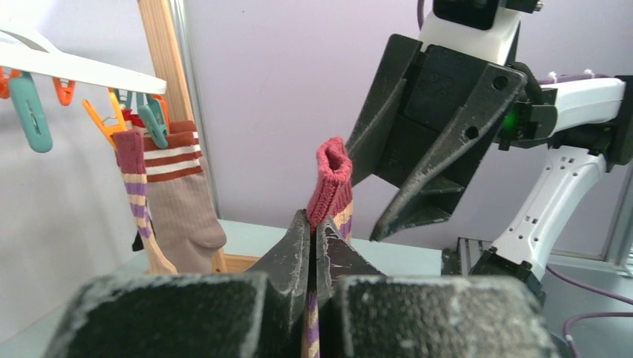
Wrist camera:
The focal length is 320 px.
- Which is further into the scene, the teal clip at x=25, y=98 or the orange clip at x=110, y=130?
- That's the orange clip.
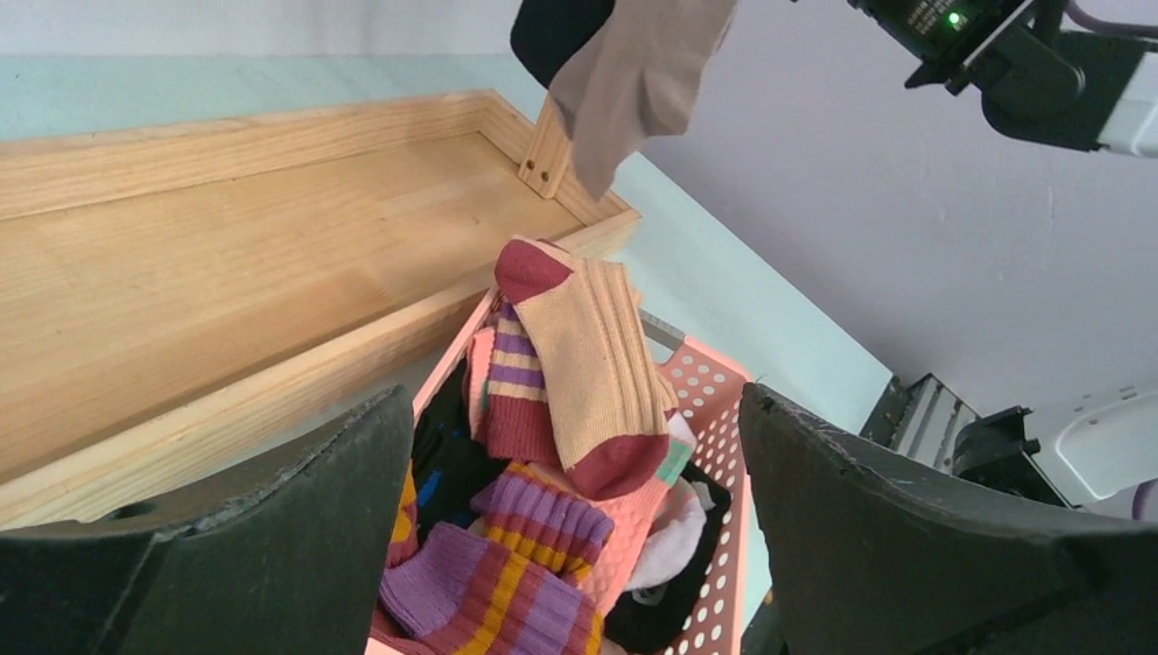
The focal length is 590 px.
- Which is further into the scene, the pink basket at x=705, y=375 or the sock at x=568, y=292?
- That's the pink basket.
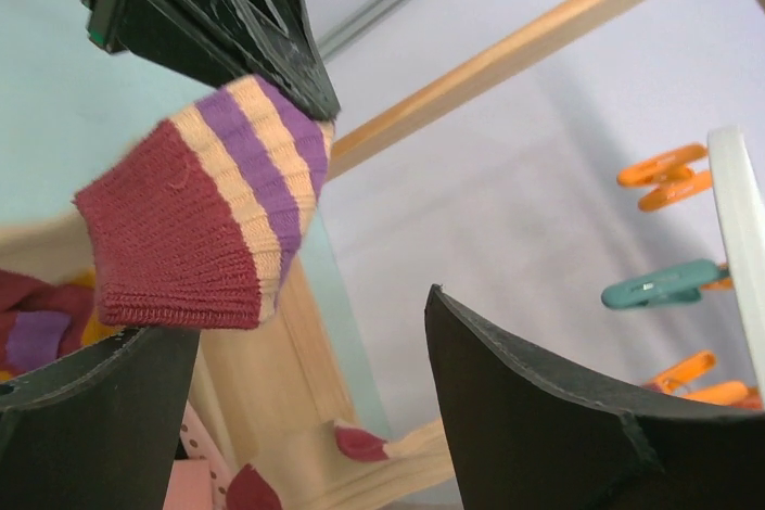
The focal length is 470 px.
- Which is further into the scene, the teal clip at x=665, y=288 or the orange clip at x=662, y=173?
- That's the orange clip.
